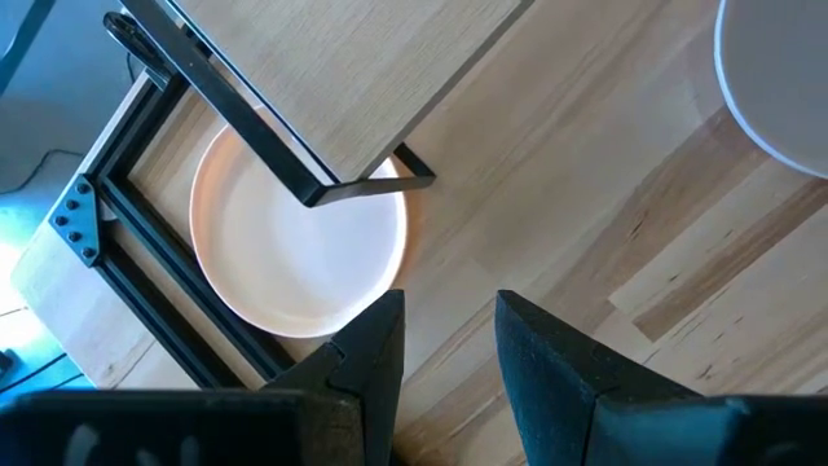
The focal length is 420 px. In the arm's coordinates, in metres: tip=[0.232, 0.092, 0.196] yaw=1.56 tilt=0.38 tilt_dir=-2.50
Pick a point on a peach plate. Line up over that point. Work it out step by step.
Peach plate: pixel (291, 233)
Going straight down, the gripper lands at: (498, 249)
Offset right in the image ~ -0.169 m
Offset up in the image ~ 0.011 m
Image right, in the arm's axes = (cos(yaw), sin(yaw)) = (cos(1.56), sin(1.56)) = (0.011, 1.000)
Image up, in the arm's axes = (-sin(yaw), cos(yaw)) = (-1.000, 0.011)
Move = offset right * image right + offset up * image up = -0.169 * (0.011, 1.000) + 0.011 * (-1.000, 0.011) = (-0.013, -0.169) m
Target = tip + move = (0.232, 0.092) + (-0.013, -0.169) = (0.219, -0.077) m
Length of the move = sqrt((-0.013)**2 + (-0.169)**2) = 0.169 m
Lined up to begin with (within 0.02 m)? 0.169 >= 0.02, so no
